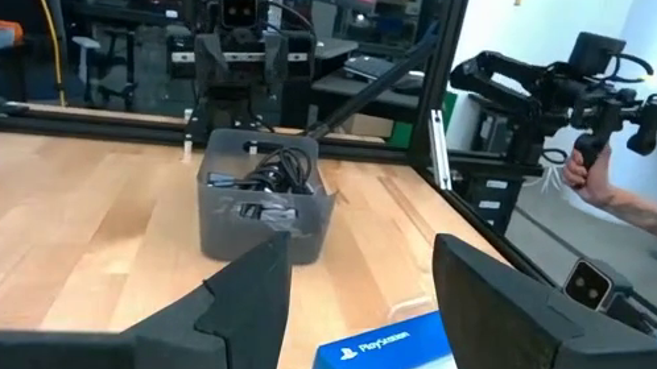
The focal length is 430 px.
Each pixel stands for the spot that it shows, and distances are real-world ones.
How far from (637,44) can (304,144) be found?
301.4cm

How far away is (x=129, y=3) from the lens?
2764mm

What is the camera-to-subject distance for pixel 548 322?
0.063 m

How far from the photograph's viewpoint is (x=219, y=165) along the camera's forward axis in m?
0.574

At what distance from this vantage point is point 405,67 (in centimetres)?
75.7

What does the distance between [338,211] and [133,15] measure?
2.742m

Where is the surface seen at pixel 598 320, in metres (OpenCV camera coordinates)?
(0.040, 0.020, 0.064)

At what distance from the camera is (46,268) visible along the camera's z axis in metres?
0.376

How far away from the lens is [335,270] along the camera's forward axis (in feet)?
1.499

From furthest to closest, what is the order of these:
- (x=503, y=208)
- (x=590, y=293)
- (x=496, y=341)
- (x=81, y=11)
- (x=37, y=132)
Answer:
(x=81, y=11) > (x=503, y=208) > (x=37, y=132) > (x=590, y=293) > (x=496, y=341)

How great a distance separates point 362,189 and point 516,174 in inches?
15.73

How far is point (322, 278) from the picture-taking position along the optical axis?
0.437 metres

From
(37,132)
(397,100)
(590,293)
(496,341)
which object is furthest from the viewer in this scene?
(397,100)

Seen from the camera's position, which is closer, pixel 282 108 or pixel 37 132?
pixel 37 132

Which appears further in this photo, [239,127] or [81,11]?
[81,11]

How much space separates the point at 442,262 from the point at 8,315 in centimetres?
35.5

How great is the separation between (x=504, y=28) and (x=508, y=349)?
3.093 meters

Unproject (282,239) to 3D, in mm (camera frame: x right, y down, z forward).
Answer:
(-10, 12, 98)

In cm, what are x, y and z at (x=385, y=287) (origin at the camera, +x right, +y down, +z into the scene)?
(5.9, 10.6, 44.1)

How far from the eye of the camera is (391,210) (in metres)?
0.628

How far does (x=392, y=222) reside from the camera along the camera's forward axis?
59.0 cm

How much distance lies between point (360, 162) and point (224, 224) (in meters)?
0.434

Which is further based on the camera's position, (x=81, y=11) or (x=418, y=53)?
(x=81, y=11)
